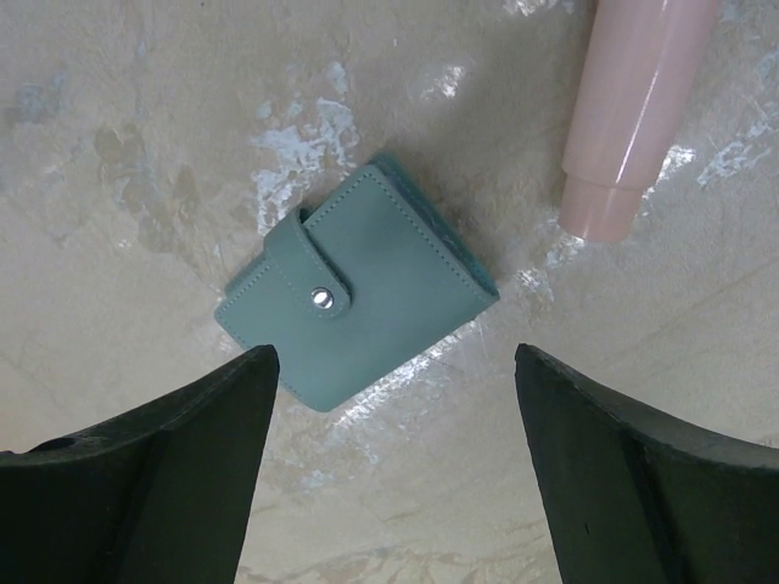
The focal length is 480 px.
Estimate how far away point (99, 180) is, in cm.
21.3
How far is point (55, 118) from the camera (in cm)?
20.3
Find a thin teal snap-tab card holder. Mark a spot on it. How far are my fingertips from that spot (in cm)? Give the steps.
Where the fingertips would meet: pixel (394, 357), depth: about 14.9 cm
Thin teal snap-tab card holder: pixel (360, 280), depth: about 19.2 cm
Ahead = object depth - fingertip depth = 19.2 - 14.9 = 4.3 cm
Right of the fingertips: about -1.4 cm
Down from the fingertips: about -2.5 cm
Straight-line distance = sqrt(ahead^2 + right^2 + down^2) = sqrt(4.3^2 + (-1.4)^2 + (-2.5)^2) = 5.2 cm
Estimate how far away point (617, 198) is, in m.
0.15
